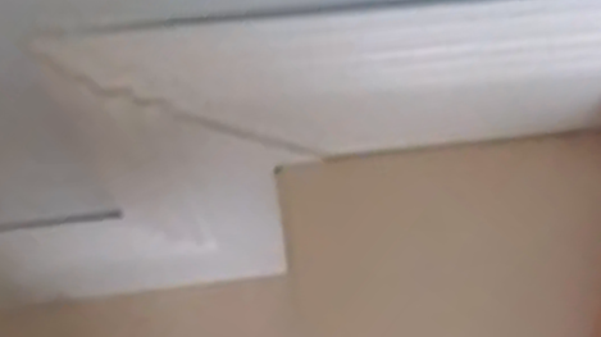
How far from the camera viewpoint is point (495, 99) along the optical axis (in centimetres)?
40.5

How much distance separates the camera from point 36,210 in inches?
19.75

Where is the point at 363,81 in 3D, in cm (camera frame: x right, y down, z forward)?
(2.4, -3.3, 38.6)

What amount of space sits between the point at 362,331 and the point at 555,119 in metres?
0.119

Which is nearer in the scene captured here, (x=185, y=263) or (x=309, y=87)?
(x=309, y=87)

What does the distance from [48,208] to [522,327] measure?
0.233 metres

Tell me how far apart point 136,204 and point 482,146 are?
176 millimetres

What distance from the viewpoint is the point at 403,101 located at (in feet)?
1.313

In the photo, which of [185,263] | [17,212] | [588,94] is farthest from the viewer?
[185,263]

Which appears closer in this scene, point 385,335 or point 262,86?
point 262,86

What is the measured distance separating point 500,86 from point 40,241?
0.254m

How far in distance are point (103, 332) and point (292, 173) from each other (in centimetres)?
20.7

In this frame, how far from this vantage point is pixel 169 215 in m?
0.520

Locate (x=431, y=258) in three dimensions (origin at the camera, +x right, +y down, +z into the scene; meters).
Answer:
(0.055, 0.037, 0.426)

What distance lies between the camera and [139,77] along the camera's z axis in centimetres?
36.8

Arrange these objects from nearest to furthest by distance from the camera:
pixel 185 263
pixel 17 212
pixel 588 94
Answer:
pixel 588 94 < pixel 17 212 < pixel 185 263

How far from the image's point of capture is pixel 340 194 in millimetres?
438

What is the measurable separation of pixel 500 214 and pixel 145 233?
19.6cm

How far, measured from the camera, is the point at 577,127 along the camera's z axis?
1.384ft

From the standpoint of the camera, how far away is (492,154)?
16.87 inches

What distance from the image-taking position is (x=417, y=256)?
1.403 ft

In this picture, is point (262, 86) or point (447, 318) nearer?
point (262, 86)

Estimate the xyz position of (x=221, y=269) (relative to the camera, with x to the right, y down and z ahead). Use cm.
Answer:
(-4.4, 5.6, 57.4)
